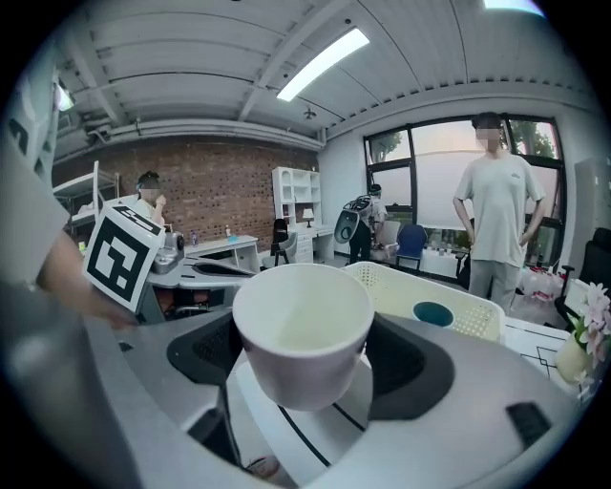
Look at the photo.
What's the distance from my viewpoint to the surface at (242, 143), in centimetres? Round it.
219
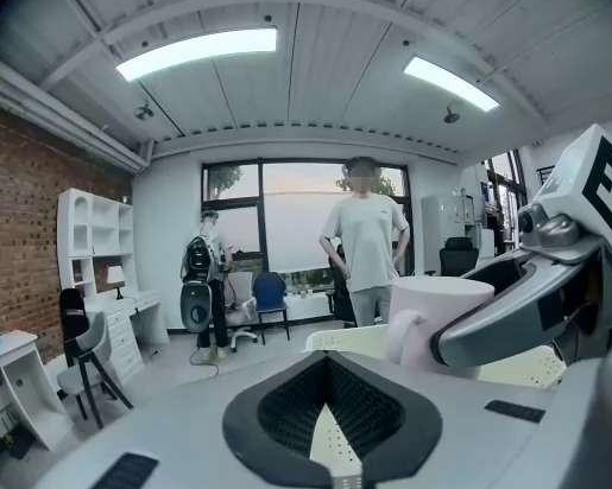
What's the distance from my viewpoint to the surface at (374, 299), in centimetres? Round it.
123
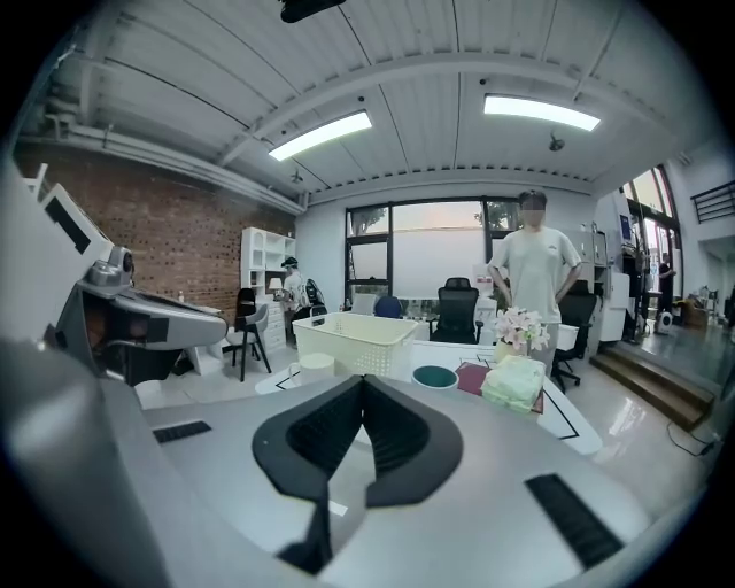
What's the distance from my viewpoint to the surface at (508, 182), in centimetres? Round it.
199
